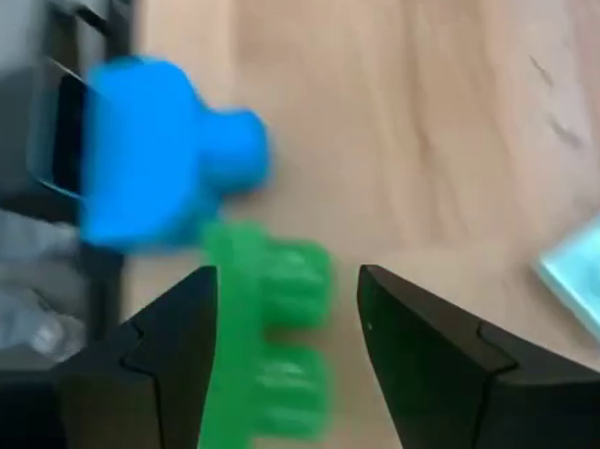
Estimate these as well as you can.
Input: how far is the blue brick located at (148, 151) in front of gripper along the direction its pointing
In mm, please. Roughly is fine.
Output: 42 millimetres
Input: Would the tool's pointing direction hit within 50 millimetres of the green brick located at (268, 316)?
Output: yes
Input: what in-plane offset gets the end effector aligned with the blue brick located at (148, 151) in the wrist cam view
In mm, please. Roughly is fine.
Output: left 41 millimetres, up 23 millimetres
Input: find the forward offset of the green brick located at (268, 316) from the fingertips along the gripper's axis
In mm, please. Roughly is fine.
Output: 12 millimetres
